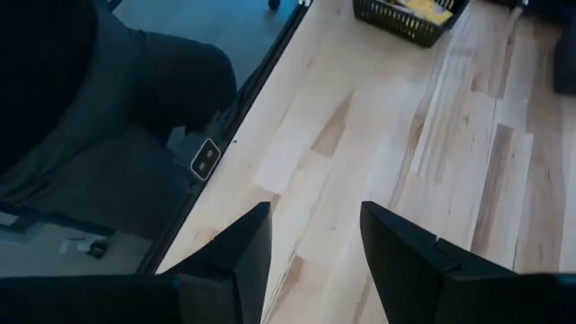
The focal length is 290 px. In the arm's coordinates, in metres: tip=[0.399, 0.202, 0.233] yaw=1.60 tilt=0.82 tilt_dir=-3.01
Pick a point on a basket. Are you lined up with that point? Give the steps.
Basket: pixel (387, 21)
Spot straight below the gripper: (325, 273)
Offset right in the picture: about 0.105 m
Offset up in the picture: about 0.348 m
Picture right, in the arm's axes = (cos(yaw), sin(yaw)) = (cos(1.60), sin(1.60)) = (-0.029, 1.000)
Picture up, in the arm's axes = (-sin(yaw), cos(yaw)) = (-1.000, -0.029)
Move = offset right * picture right + offset up * picture up = 0.105 * (-0.029, 1.000) + 0.348 * (-1.000, -0.029) = (-0.351, 0.095) m
Target = tip + move = (0.399, 0.202) + (-0.351, 0.095) = (0.048, 0.297) m
Distance to move = sqrt((-0.351)^2 + 0.095^2) = 0.364 m
Lined up (within 0.02 m)? 0.364 >= 0.02, so no
